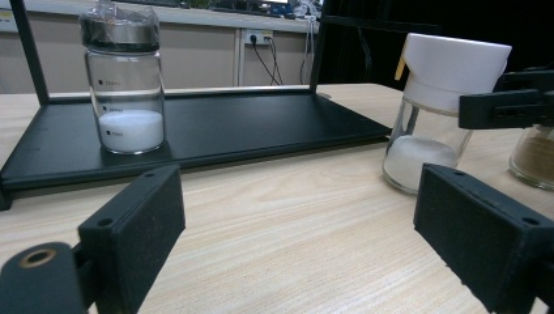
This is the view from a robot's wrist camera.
Query: in the picture how much farther away point <192, 212> is than point <238, 253>
[cm] Round it.
Result: 3 cm
Query: Need depth of the rack at <234, 126> from the camera. [cm] Round it.
Result: 33 cm
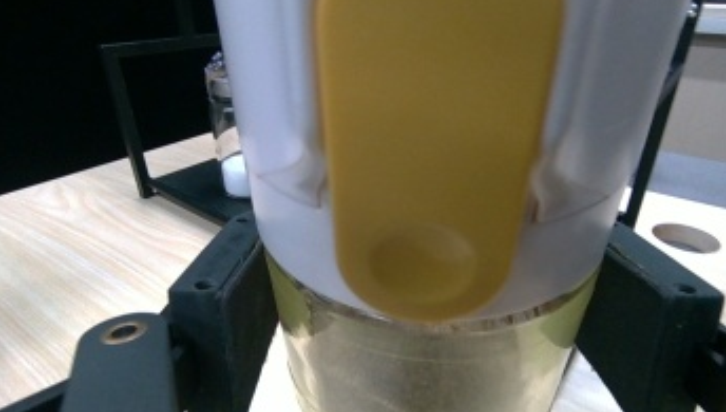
Query: in the picture how much farther away point <708, 43> is than point <26, 233>
[cm] Round it.
Result: 85 cm
Query: Need depth of the jar at <427, 165> from the camera. [cm] Round it.
Result: 4 cm
